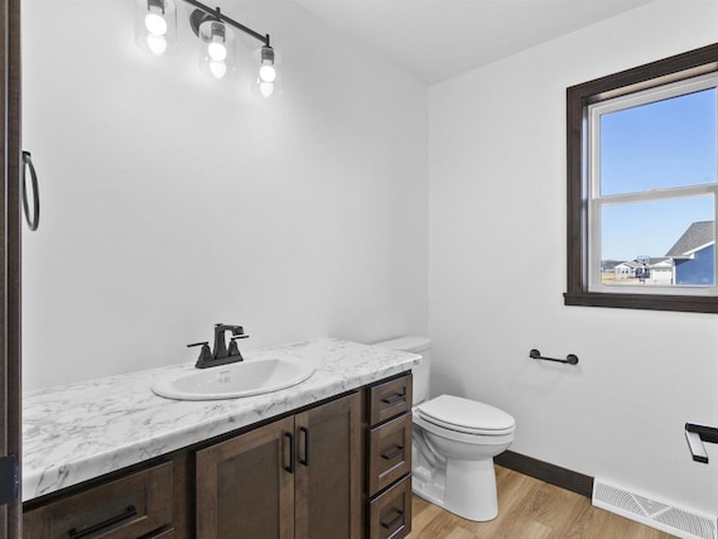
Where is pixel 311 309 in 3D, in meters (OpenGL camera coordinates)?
(-0.24, -0.20, -1.96)

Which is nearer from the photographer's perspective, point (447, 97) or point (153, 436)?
point (153, 436)

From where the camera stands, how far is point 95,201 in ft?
4.26

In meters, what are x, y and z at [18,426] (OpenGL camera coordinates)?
(-0.44, -0.20, -0.51)

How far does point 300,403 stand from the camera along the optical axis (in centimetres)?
118

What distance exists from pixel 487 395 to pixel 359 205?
1426 mm

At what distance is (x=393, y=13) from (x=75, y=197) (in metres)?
1.68

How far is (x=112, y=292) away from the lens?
1333 mm

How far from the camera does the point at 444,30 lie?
6.88 feet

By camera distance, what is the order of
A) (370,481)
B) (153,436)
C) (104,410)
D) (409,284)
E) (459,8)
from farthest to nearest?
(409,284) → (459,8) → (370,481) → (104,410) → (153,436)

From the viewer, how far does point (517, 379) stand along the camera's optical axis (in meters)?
2.30

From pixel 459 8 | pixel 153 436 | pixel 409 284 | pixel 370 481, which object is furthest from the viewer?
pixel 409 284

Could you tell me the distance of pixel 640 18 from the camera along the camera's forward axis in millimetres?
1884

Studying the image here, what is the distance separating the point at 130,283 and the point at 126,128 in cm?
54

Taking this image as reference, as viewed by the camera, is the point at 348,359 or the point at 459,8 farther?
the point at 459,8

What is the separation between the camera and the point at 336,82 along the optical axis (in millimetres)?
2091

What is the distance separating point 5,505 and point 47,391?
86cm

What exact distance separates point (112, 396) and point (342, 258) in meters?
1.24

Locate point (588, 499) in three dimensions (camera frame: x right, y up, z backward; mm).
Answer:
(1210, -1207, -2019)

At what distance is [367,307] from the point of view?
7.43 feet

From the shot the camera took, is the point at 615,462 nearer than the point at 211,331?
No

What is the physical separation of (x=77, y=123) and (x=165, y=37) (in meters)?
0.47

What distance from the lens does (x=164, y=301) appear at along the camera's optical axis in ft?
4.77
